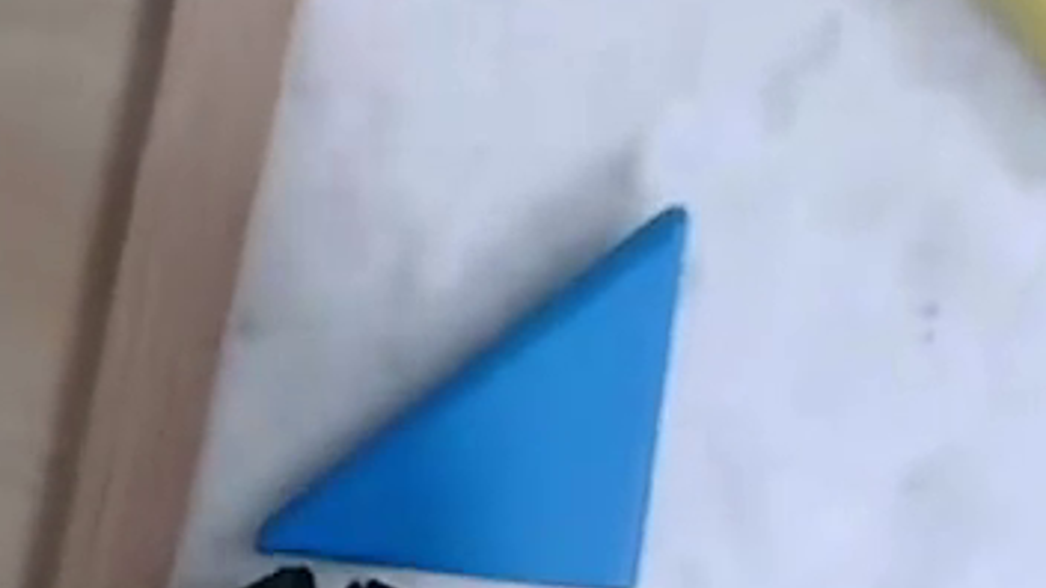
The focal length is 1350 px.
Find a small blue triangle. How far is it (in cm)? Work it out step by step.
Position in the image: (509, 473)
Edge pixels: (463, 369), (630, 585)
Apparent size = √((630 - 463)² + (585 - 369)²) = 273 px
Real size ≈ 2.6 cm
Depth = focal length × real size / apparent size = 1350 × 2.6 / 273 = 12.9 cm
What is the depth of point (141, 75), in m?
0.13
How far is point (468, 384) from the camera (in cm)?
12.6
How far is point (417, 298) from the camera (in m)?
0.13
